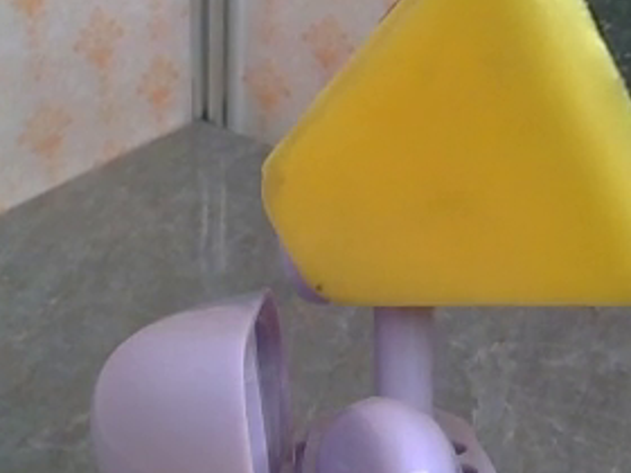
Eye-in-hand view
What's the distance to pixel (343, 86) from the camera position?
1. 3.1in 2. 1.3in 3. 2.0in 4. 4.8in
1.
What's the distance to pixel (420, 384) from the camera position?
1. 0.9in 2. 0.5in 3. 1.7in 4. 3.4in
4.
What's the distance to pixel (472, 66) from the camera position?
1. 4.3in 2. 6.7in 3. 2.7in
3.
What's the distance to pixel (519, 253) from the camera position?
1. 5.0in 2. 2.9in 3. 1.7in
2.
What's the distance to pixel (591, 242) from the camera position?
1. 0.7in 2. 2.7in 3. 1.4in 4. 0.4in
2.
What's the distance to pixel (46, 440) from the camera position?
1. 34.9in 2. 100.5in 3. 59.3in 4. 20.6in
4.
